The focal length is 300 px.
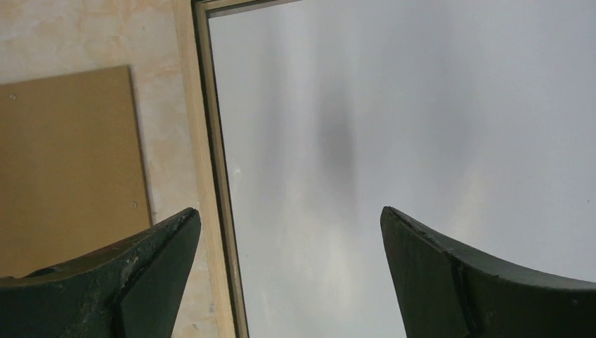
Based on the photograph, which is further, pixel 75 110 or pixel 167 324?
pixel 75 110

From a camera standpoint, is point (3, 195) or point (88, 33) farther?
point (3, 195)

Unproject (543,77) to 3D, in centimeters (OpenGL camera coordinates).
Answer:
(17.0, 6.5, -20.8)

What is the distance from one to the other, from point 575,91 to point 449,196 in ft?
0.356

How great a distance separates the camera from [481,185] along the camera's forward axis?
222mm

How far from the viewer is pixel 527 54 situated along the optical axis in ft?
0.683

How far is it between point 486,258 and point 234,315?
231 millimetres

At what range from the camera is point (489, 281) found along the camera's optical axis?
67 mm

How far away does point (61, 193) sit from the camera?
280 mm

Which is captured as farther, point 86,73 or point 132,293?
point 86,73

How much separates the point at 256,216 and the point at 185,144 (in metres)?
0.086

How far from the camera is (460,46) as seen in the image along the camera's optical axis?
0.214 m

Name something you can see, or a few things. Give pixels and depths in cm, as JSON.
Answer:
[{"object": "tan rail", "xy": [199, 141], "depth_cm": 23.4}, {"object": "white sheet", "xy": [422, 127], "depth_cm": 22.5}]

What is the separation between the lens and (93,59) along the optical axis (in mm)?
260

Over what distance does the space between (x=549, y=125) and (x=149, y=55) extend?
1.018 ft

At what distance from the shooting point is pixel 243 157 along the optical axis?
0.815 ft

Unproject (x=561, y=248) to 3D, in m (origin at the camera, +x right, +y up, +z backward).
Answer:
(0.192, -0.056, -0.218)

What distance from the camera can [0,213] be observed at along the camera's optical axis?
0.293 meters
